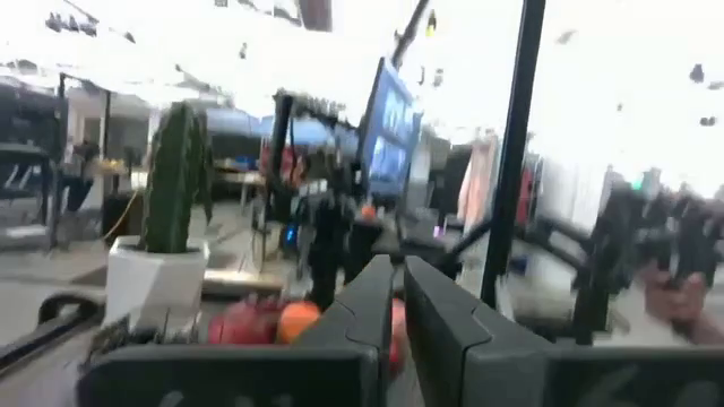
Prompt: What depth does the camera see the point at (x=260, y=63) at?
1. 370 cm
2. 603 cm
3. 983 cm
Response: 1.

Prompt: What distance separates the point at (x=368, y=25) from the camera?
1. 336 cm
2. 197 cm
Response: 1.

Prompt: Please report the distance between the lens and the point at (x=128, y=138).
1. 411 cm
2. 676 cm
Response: 1.

